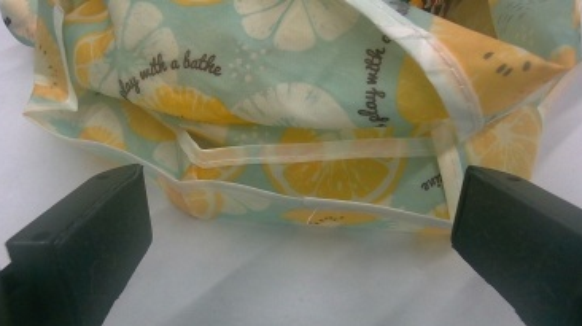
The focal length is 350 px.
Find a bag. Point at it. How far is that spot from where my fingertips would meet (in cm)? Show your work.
Where the fingertips would meet: pixel (309, 197), depth ≈ 11.2 cm
Bag: pixel (304, 112), depth ≈ 10.6 cm
Ahead = object depth - fingertip depth = 10.6 - 11.2 = -0.6 cm
Right of the fingertips ≈ -0.2 cm
Down from the fingertips ≈ -2.6 cm
Total distance = sqrt(ahead^2 + right^2 + down^2) = sqrt((-0.6)^2 + (-0.2)^2 + (-2.6)^2) = 2.7 cm
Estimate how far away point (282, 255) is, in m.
0.125
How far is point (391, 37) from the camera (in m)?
0.088
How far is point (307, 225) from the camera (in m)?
0.131
